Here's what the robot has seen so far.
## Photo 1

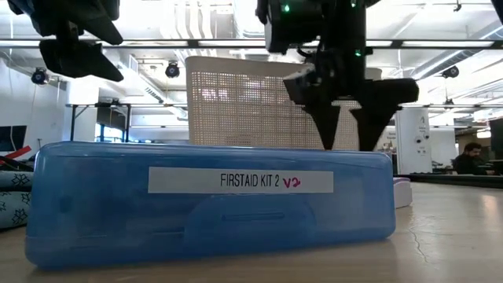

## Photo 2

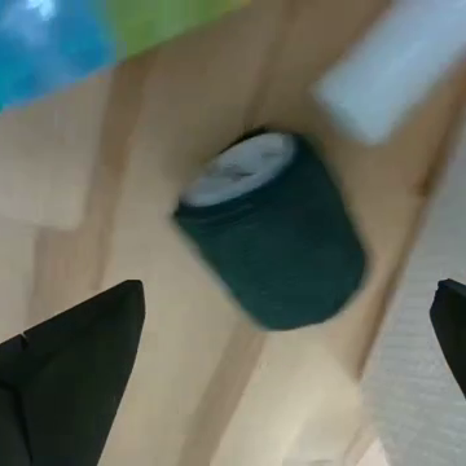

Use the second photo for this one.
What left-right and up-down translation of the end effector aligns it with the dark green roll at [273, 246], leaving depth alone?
left: 1 centimeter / up: 1 centimeter
